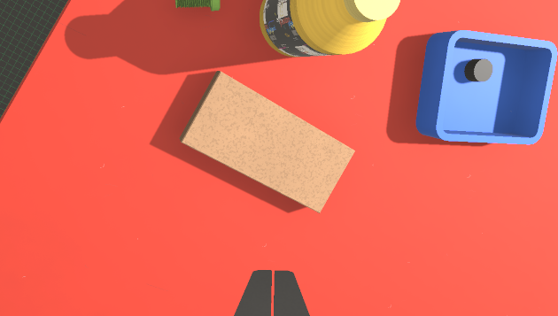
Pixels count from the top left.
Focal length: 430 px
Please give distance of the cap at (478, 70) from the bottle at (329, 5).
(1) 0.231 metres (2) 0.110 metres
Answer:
(1) 0.231 metres
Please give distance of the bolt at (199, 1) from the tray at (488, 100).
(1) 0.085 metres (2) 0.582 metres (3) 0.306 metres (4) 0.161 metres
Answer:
(3) 0.306 metres
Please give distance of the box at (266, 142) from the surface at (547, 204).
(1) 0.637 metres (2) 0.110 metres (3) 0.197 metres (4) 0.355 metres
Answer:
(4) 0.355 metres
